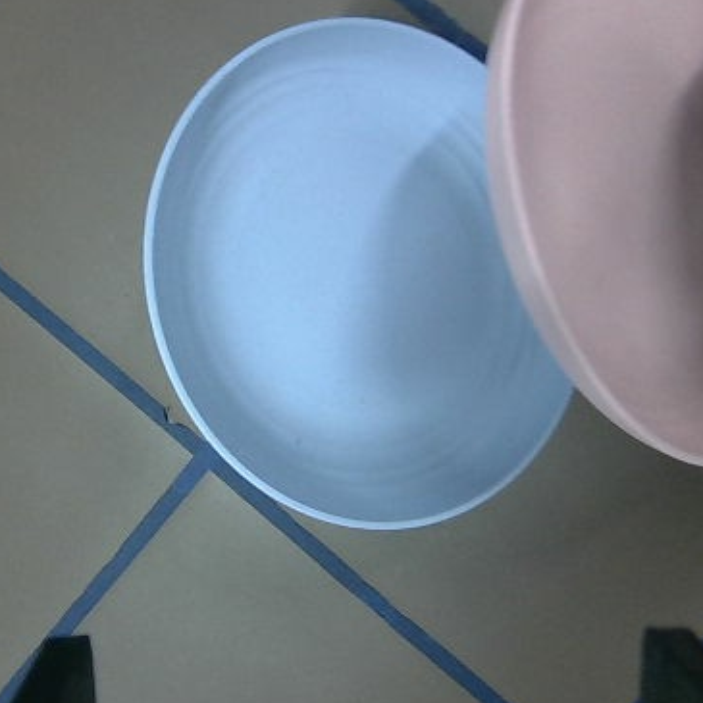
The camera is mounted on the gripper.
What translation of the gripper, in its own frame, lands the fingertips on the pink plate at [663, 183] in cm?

Move 13cm to the right, 9cm up and 20cm forward.

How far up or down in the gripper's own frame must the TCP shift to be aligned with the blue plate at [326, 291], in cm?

The up/down move of the end effector in its own frame that lines it up with the blue plate at [326, 291] is 5cm up.

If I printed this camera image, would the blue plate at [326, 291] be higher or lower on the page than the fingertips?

The blue plate at [326, 291] is higher in the camera image.

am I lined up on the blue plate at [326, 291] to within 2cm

No.

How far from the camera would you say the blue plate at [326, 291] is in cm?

Somewhere near 39cm.

